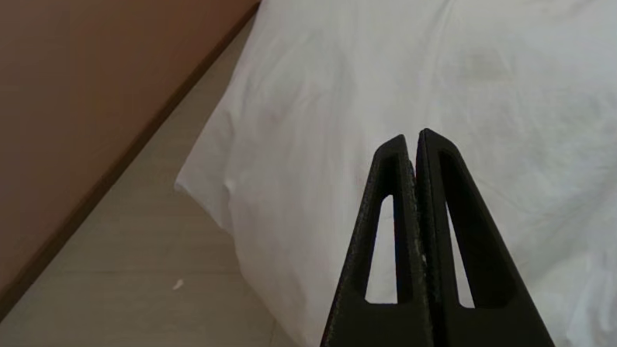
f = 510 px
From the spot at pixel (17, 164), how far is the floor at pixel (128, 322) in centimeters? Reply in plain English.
The distance from the spot at pixel (17, 164) to the floor at pixel (128, 322) is 45.2 centimeters.
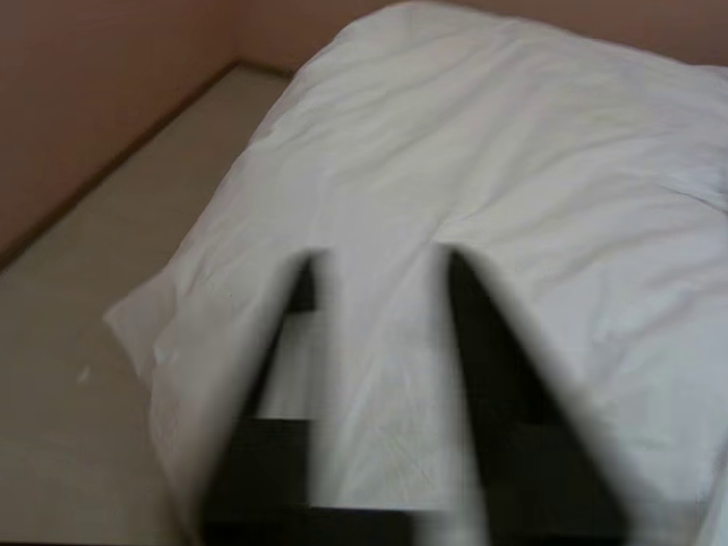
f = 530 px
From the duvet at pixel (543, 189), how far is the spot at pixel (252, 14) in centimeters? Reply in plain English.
The distance from the duvet at pixel (543, 189) to the spot at pixel (252, 14) is 221.0 centimeters.
